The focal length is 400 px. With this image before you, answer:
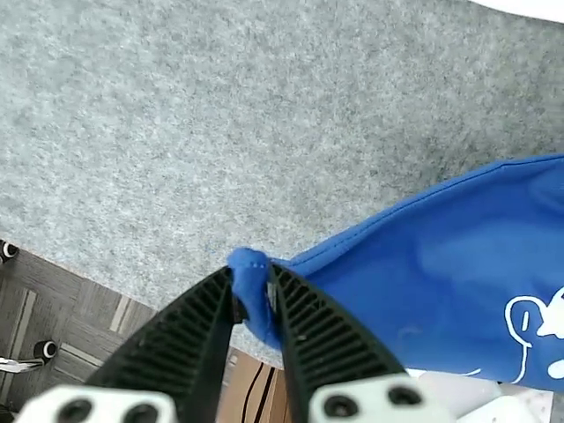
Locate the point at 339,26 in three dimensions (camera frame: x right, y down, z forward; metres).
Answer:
(0.038, -0.099, 0.221)

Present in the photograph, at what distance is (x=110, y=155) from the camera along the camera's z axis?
0.870 feet

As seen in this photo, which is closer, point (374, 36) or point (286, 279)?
point (286, 279)

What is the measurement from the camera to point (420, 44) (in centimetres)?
21.7

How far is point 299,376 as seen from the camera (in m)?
0.084

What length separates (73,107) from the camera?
0.851ft

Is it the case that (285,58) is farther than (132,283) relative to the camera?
No

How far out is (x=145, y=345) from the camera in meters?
0.091

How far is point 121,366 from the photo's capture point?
0.085 meters

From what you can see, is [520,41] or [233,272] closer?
[233,272]

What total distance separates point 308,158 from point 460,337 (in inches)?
5.10

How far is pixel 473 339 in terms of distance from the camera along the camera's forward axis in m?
0.215

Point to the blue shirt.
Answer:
(440, 264)

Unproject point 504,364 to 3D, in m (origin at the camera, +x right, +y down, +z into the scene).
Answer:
(0.126, 0.085, 0.215)

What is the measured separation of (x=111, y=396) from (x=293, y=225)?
19.1 cm

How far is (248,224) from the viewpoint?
0.864ft

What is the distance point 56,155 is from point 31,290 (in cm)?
109.6

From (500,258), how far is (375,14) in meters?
0.144
